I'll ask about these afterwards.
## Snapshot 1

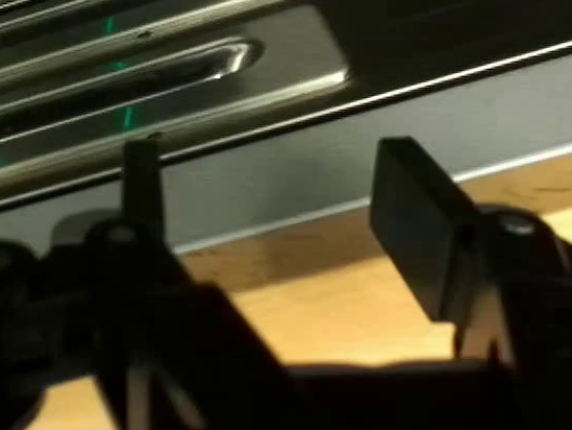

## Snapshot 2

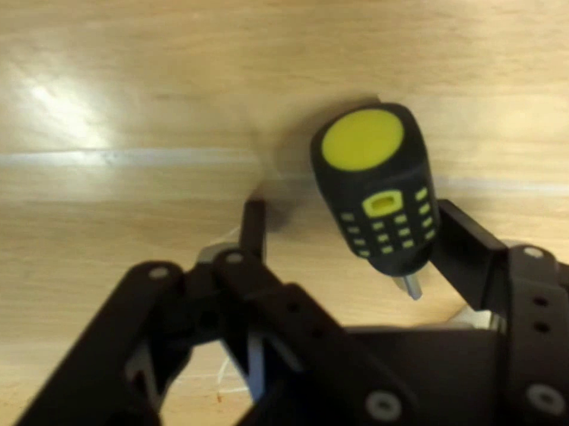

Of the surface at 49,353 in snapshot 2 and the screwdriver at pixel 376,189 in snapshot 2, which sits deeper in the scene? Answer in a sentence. Depth comparison of the surface at 49,353 in snapshot 2 and the screwdriver at pixel 376,189 in snapshot 2: the farther is the surface at 49,353 in snapshot 2.
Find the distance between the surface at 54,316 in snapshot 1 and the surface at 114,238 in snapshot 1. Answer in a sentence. The Euclidean distance from the surface at 54,316 in snapshot 1 to the surface at 114,238 in snapshot 1 measures 1.6 cm.
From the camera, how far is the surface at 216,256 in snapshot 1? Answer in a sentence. The estimated depth of the surface at 216,256 in snapshot 1 from the camera is 21.3 cm.
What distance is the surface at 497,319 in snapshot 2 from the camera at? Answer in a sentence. The surface at 497,319 in snapshot 2 is at a depth of 8.8 cm.
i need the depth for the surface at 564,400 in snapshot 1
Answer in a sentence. The distance between the lens and the surface at 564,400 in snapshot 1 is 8.5 cm.
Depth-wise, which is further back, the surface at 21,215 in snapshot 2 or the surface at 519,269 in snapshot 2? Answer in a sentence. Checking the surface at 21,215 in snapshot 2 against the surface at 519,269 in snapshot 2, the farther from the camera turns out to be the surface at 21,215 in snapshot 2.
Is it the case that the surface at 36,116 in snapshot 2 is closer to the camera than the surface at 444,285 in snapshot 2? yes
